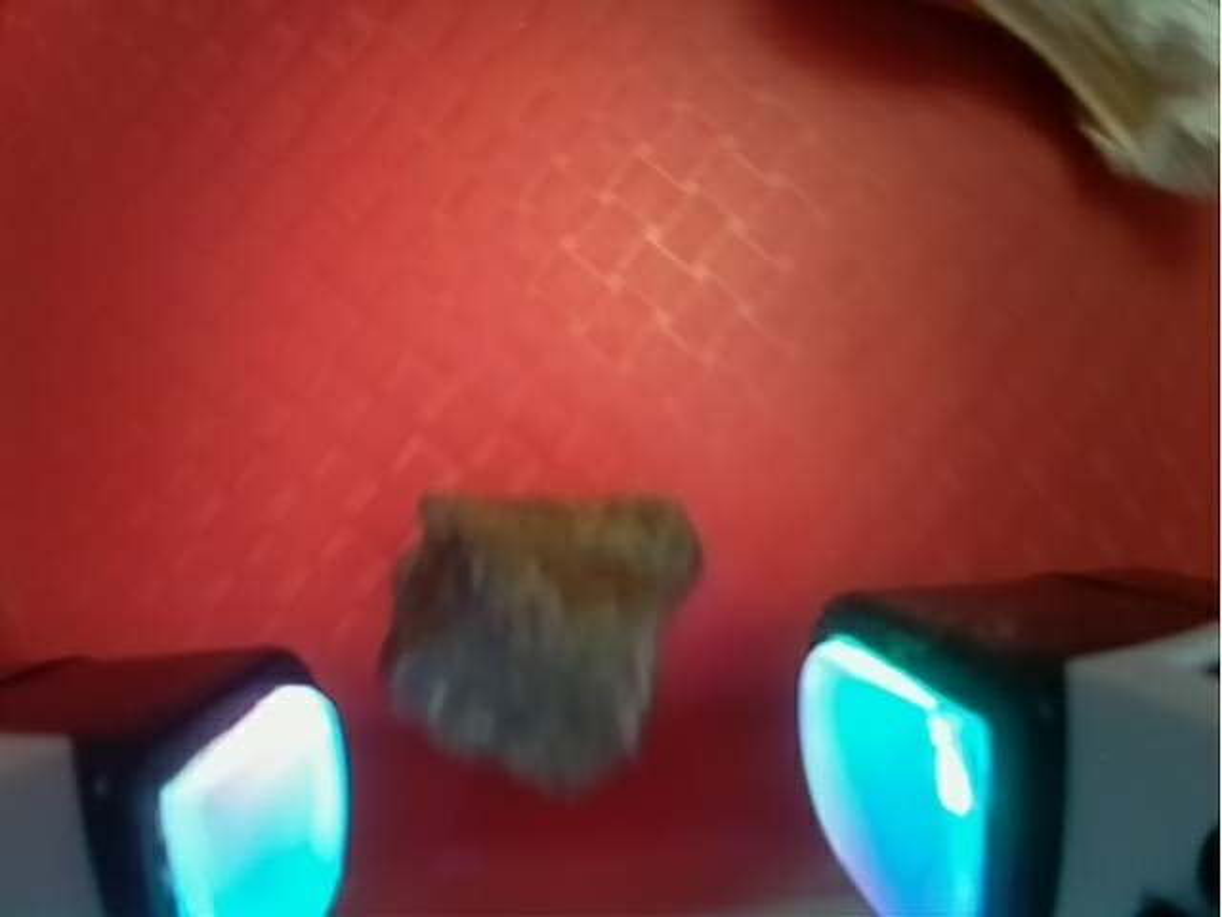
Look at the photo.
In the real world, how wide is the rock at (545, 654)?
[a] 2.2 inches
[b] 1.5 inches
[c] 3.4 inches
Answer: b
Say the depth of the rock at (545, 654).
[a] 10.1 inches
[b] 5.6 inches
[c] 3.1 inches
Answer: c
